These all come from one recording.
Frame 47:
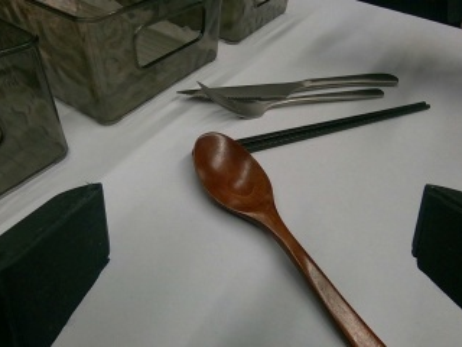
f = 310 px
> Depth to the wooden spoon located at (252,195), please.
It's about 18.9 cm away.
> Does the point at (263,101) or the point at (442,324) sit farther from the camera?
The point at (263,101) is deeper.
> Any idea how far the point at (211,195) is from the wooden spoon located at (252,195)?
Just about 2.4 cm.
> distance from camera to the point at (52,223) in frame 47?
6.4 cm.
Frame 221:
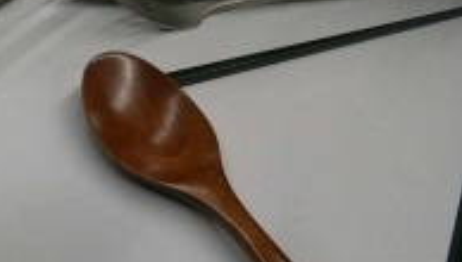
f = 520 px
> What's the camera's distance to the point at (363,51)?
About 26.2 cm.
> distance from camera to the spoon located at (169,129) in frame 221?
Close to 18.5 cm.
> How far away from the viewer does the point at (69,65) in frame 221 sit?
Close to 21.6 cm.
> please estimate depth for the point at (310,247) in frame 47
It's roughly 17.8 cm from the lens.
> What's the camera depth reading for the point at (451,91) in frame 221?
Depth: 25.2 cm.
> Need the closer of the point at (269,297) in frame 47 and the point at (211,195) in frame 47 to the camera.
Pretty sure it's the point at (269,297) in frame 47.
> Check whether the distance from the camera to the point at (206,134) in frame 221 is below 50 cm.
Yes.
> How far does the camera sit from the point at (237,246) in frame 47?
Around 17.4 cm.
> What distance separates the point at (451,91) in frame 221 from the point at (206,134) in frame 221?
About 12.7 cm, straight-line.
